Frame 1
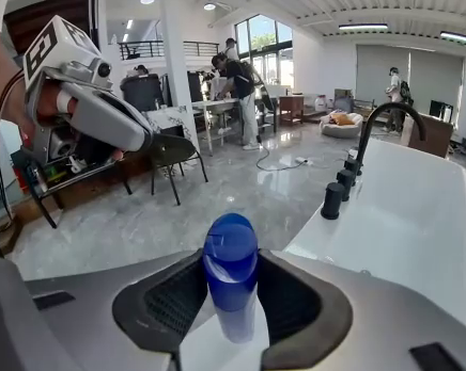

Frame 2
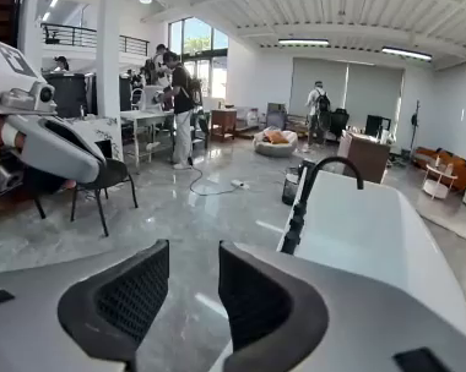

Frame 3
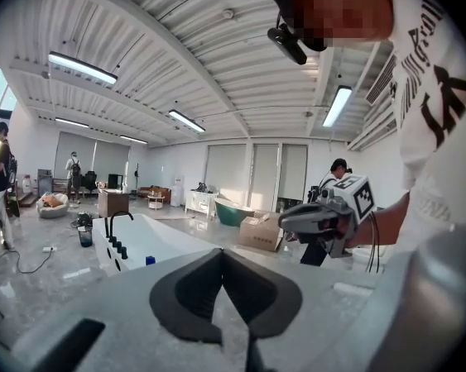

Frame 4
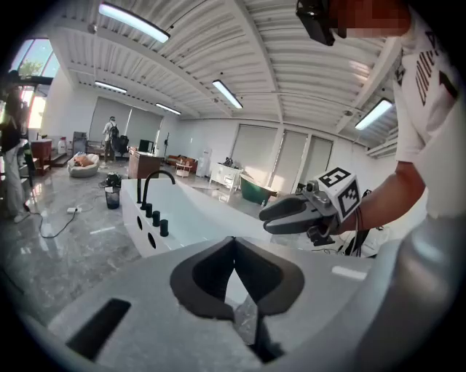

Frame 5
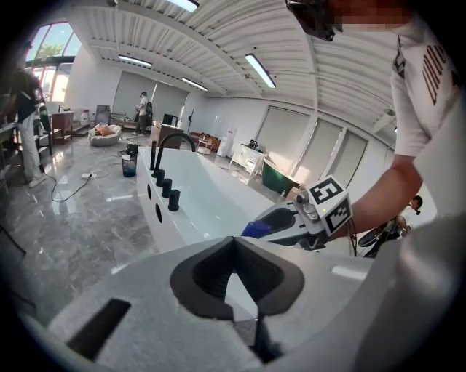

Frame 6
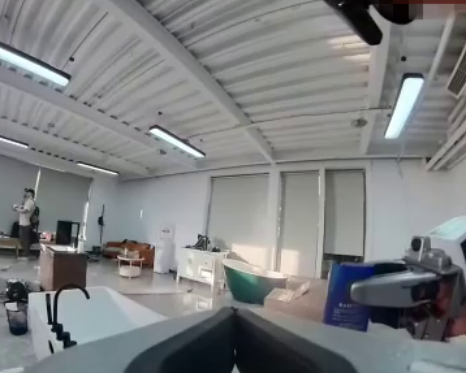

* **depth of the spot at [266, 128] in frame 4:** 369 cm
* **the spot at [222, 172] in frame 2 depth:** 267 cm
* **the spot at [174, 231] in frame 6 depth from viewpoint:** 492 cm
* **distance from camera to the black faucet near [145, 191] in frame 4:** 62 cm
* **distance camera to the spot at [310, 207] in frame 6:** 378 cm
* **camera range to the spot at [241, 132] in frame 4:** 411 cm
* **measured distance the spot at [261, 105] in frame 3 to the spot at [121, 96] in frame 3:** 312 cm
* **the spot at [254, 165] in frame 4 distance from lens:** 404 cm
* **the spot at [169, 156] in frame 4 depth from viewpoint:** 538 cm
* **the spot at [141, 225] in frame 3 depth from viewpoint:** 148 cm
